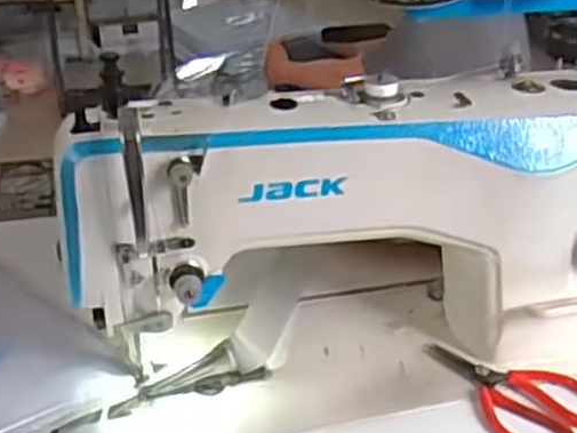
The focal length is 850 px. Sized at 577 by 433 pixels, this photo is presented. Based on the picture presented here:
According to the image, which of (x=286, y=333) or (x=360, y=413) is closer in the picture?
(x=360, y=413)

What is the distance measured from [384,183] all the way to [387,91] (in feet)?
0.22

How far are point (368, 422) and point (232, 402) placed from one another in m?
0.11

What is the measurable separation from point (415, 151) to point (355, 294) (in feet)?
0.79

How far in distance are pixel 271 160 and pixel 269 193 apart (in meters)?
0.03

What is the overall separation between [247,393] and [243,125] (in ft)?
0.75

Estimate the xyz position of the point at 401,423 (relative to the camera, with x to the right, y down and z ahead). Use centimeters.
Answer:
(8.9, 16.1, 65.9)

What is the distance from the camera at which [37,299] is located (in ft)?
2.57

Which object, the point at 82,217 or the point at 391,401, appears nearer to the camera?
the point at 82,217

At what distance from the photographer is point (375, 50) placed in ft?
6.39

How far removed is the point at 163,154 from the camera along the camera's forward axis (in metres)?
0.57

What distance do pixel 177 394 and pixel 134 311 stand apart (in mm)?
89

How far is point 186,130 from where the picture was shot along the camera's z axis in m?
0.58

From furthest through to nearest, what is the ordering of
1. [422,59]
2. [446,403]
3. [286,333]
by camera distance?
1. [422,59]
2. [286,333]
3. [446,403]

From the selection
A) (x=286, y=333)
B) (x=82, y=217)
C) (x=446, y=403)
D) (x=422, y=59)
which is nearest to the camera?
(x=82, y=217)

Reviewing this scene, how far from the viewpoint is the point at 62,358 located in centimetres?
71.4

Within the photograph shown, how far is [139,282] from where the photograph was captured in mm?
623

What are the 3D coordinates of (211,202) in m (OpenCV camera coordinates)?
(-0.051, -0.009, 0.598)

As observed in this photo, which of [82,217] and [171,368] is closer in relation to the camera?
[82,217]

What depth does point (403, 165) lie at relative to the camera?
0.60 metres

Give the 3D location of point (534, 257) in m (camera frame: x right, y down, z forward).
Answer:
(0.195, 0.033, 0.657)

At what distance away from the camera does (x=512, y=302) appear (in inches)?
26.30

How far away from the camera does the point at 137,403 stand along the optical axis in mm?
679
